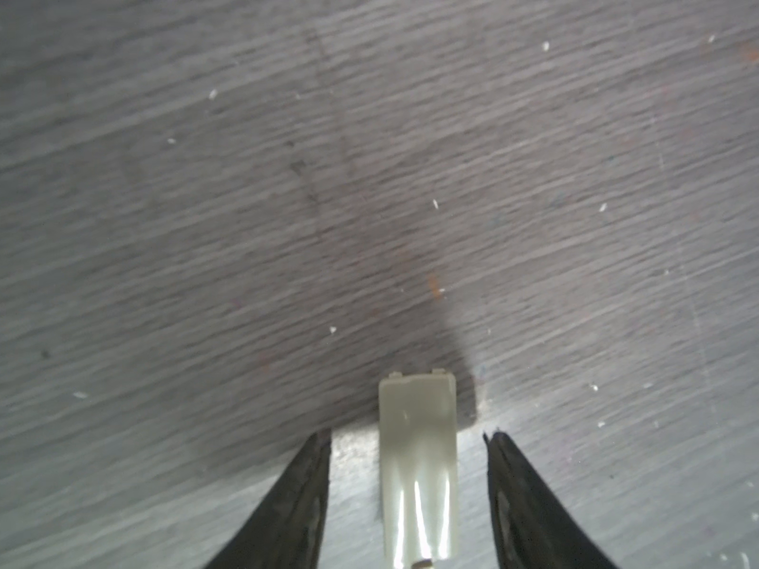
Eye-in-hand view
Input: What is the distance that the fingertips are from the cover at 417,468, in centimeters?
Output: 0.5
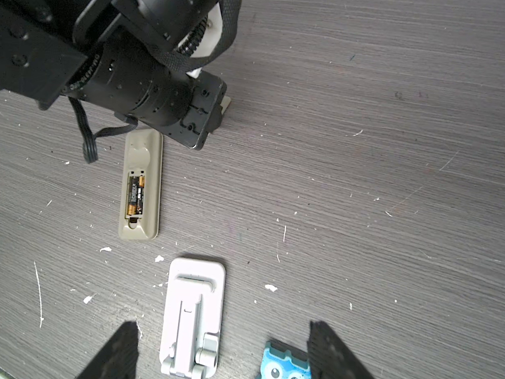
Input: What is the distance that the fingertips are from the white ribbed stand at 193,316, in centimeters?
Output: 22.0
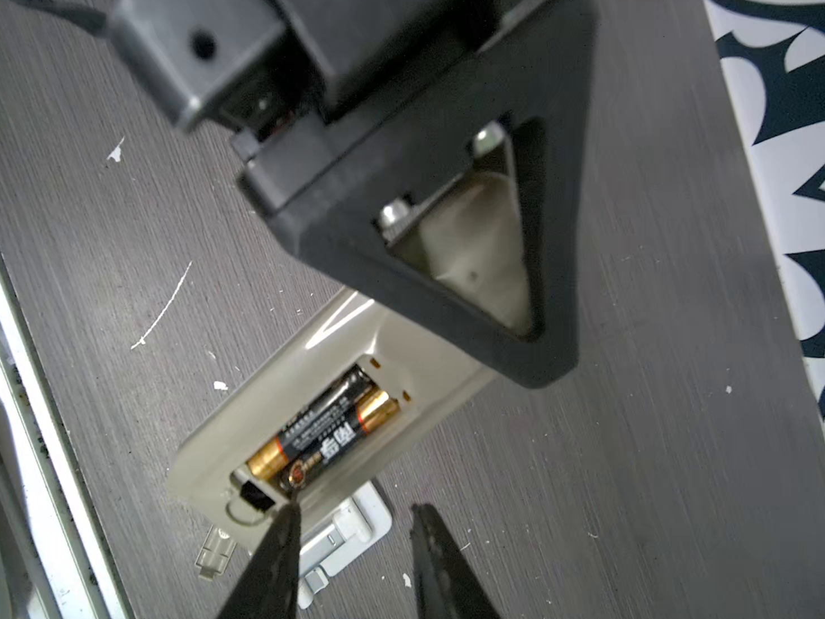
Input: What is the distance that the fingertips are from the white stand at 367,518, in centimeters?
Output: 25.2
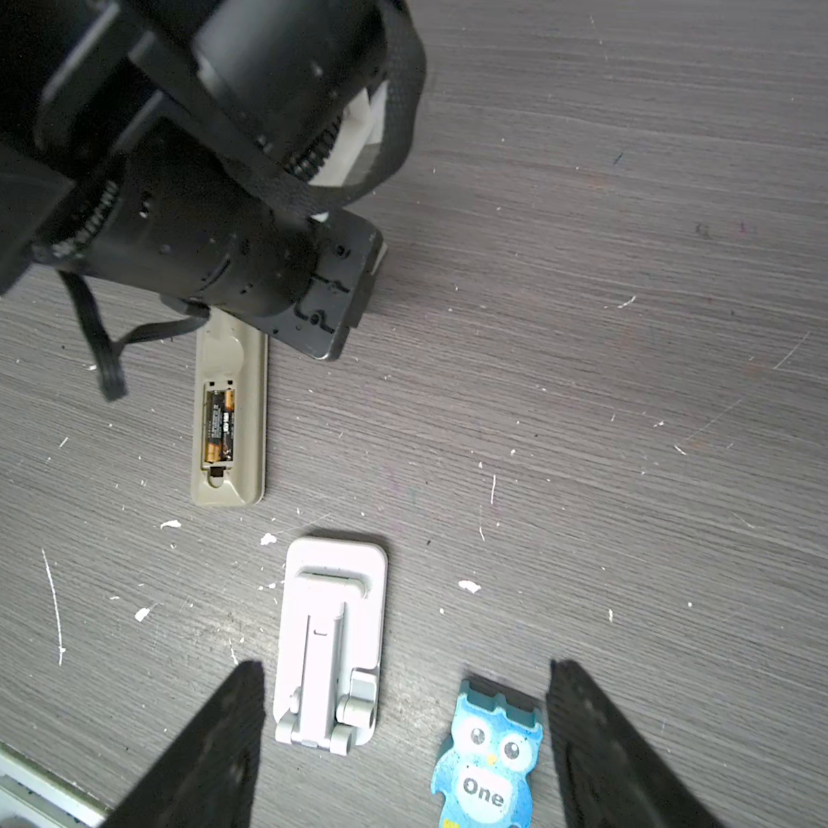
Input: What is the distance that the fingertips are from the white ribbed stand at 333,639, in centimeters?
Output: 19.7
